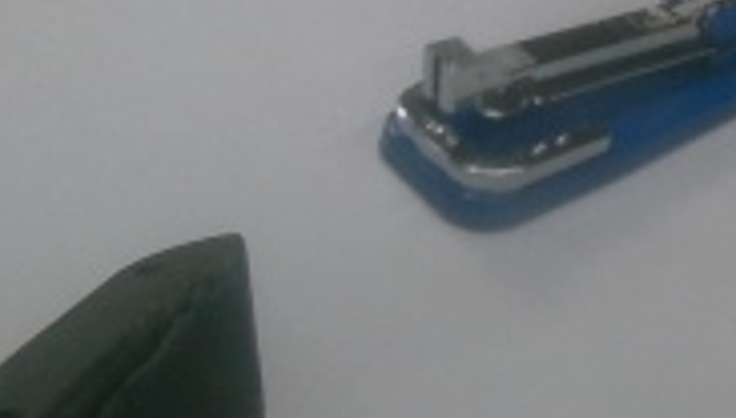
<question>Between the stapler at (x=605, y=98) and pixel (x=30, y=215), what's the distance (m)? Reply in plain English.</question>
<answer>About 0.16 m apart.</answer>
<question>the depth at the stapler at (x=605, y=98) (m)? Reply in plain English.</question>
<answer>0.25 m or so.</answer>
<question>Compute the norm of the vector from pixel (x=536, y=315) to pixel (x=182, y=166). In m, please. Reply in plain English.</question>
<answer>Estimated: 0.11 m.</answer>
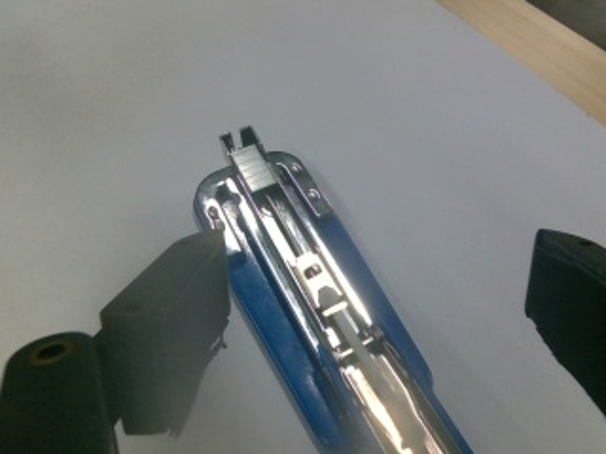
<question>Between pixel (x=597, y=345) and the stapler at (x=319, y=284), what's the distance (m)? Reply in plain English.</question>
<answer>About 0.09 m apart.</answer>
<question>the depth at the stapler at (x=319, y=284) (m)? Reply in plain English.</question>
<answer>0.15 m or so.</answer>
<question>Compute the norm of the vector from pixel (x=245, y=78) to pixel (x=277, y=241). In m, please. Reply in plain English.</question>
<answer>Estimated: 0.14 m.</answer>
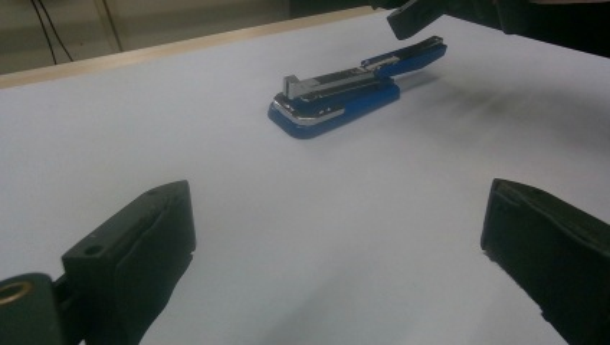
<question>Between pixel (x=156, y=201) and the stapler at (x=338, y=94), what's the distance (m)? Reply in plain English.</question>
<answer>About 0.22 m apart.</answer>
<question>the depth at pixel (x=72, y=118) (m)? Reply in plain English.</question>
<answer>0.27 m or so.</answer>
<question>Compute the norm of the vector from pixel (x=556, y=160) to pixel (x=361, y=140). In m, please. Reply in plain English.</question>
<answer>Estimated: 0.16 m.</answer>
